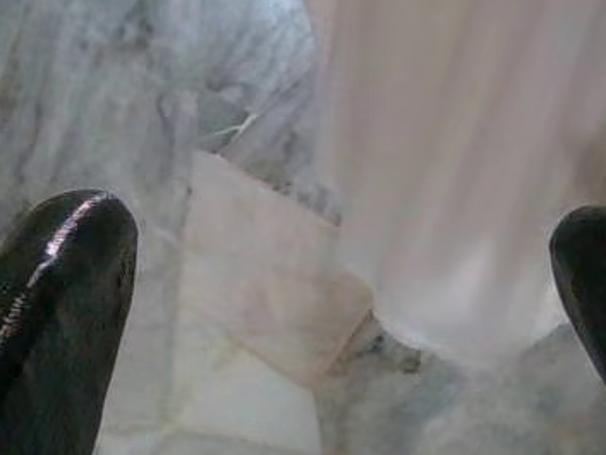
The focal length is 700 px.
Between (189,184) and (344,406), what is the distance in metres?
0.36

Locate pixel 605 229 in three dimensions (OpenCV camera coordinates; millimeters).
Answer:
(42, 0, 94)

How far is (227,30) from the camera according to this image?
1095 millimetres

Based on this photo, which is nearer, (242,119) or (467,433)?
(467,433)

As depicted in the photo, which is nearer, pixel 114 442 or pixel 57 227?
pixel 57 227

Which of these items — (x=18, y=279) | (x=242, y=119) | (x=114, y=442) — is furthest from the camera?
(x=242, y=119)

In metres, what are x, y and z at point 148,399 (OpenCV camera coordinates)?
(-0.173, 0.192, 0.784)

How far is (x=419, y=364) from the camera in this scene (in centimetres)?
82.5

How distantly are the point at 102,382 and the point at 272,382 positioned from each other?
0.73m

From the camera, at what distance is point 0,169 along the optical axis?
93.4 cm

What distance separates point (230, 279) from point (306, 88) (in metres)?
0.34

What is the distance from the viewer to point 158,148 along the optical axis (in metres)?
0.96

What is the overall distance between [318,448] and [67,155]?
0.52 metres

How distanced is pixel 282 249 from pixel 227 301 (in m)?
0.10

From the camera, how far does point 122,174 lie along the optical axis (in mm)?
935

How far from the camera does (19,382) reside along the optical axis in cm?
6.6

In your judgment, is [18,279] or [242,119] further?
[242,119]

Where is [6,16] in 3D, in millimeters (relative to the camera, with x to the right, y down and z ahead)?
(-473, -337, 1087)

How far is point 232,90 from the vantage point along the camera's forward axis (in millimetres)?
1025

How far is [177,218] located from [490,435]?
46.5cm

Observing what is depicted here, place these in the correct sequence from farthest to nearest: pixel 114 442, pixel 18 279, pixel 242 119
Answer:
pixel 242 119 → pixel 114 442 → pixel 18 279

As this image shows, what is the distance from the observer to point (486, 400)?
0.81 metres

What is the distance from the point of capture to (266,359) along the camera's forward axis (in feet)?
2.67
